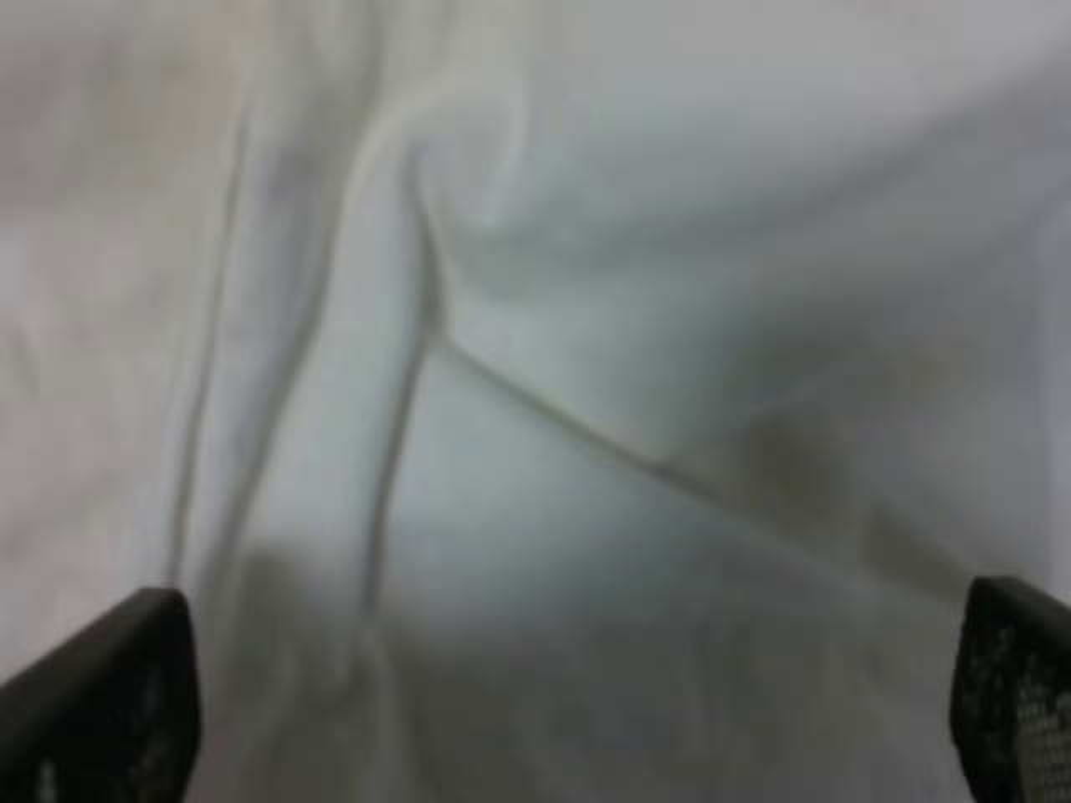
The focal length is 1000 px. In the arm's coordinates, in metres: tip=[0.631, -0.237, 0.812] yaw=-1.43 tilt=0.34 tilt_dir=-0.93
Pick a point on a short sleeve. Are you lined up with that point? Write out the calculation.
Short sleeve: pixel (553, 335)
Going straight down, the gripper lands at: (483, 549)
Gap right in the image ≈ 0.015 m
Gap up in the image ≈ 0.032 m
Image right, in the arm's axes = (cos(yaw), sin(yaw)) = (cos(-1.43), sin(-1.43)) = (0.140, -0.990)
Image up, in the arm's axes = (-sin(yaw), cos(yaw)) = (0.990, 0.140)
Move = gap right × image right + gap up × image up = 0.015 × (0.140, -0.990) + 0.032 × (0.990, 0.140) = (0.034, -0.010) m
Target = tip + move = (0.631, -0.237) + (0.034, -0.010) = (0.665, -0.247) m
Distance to move = √(0.034² + (-0.010)²) = 0.035 m
Lined up (within 0.02 m)? 0.035 ≥ 0.02, so no
